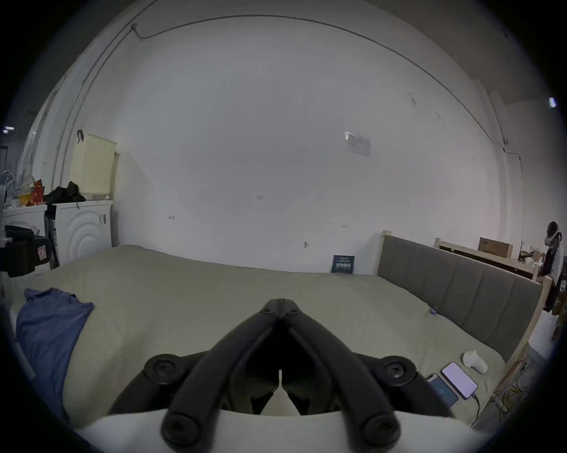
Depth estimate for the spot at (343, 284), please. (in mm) 948 millimeters.
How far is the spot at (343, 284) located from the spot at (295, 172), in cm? 77.9 centimeters.
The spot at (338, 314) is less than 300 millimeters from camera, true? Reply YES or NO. NO.
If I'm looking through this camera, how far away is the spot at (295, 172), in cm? 107.7 centimeters.
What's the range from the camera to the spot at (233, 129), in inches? 40.0 inches.
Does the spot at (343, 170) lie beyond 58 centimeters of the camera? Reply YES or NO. YES.
